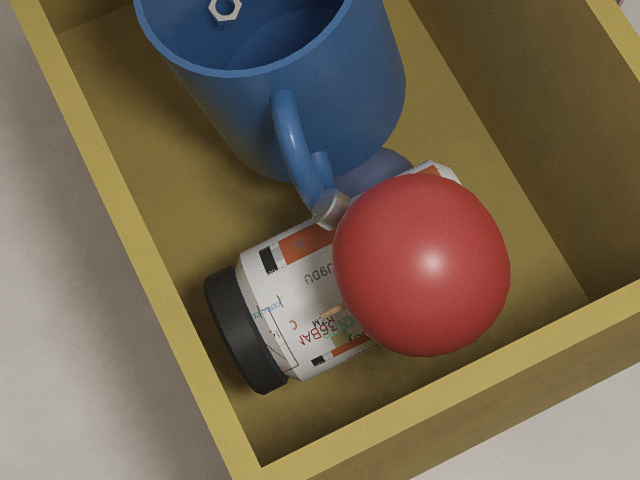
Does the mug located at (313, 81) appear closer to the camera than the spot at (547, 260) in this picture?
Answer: yes
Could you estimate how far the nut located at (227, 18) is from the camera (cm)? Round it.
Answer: 49cm
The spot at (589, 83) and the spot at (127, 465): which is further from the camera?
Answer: the spot at (127, 465)
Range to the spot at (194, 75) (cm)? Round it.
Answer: 42cm
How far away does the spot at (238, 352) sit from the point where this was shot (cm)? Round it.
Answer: 46cm
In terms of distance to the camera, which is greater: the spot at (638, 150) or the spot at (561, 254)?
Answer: the spot at (561, 254)
